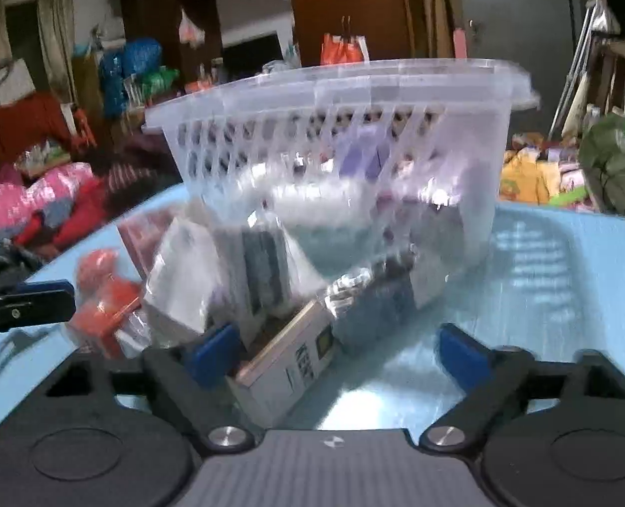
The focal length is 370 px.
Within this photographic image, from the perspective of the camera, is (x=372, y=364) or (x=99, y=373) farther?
(x=372, y=364)

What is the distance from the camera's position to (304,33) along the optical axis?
2217 millimetres

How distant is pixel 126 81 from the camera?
8.810ft

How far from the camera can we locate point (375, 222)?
22.7 cm

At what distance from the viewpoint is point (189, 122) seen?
0.797 ft

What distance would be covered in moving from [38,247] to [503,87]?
3.702 feet

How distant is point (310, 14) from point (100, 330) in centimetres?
253.3

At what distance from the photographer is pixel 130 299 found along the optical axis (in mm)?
221

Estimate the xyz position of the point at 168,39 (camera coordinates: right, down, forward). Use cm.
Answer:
(-131.1, -186.9, 271.9)

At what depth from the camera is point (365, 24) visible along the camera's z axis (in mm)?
2012

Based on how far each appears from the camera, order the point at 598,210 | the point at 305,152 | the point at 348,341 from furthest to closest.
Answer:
the point at 598,210 → the point at 305,152 → the point at 348,341

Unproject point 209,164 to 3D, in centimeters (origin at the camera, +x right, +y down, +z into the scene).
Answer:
(-7.7, -6.5, 26.3)

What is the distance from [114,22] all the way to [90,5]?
394 millimetres

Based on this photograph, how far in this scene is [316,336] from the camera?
0.169 meters

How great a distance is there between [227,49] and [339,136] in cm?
324.3

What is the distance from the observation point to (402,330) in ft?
0.658

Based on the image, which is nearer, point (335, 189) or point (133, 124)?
point (335, 189)

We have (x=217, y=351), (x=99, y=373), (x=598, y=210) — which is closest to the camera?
(x=99, y=373)

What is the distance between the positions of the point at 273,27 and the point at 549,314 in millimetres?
3237

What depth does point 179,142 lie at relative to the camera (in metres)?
0.265

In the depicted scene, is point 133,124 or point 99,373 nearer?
point 99,373

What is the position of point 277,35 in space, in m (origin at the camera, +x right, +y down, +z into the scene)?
(-0.306, -1.734, 2.599)

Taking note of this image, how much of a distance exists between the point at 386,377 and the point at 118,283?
7.44 inches
